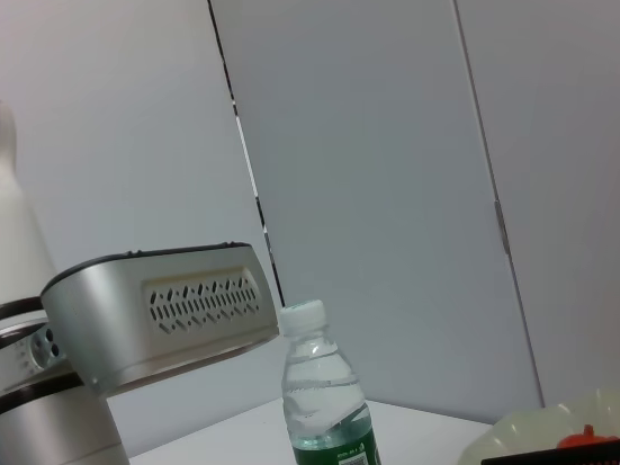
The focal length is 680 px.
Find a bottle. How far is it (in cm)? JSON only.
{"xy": [329, 444], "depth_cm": 46.4}
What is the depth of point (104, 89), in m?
0.845
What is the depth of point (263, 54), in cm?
83.3
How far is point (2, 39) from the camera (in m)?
0.794
